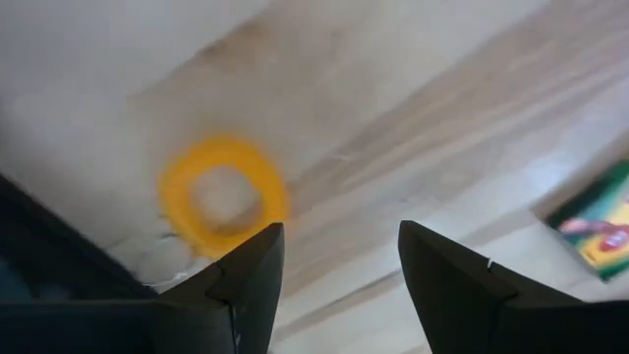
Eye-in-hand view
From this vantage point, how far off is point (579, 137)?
About 14.1 centimeters.
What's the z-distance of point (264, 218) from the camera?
About 13.5 centimeters.
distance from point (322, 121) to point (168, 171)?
About 6.0 centimeters.
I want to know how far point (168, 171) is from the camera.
About 11.7 centimeters.
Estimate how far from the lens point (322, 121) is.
About 11.8 centimeters.
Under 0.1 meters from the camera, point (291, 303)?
Nope.
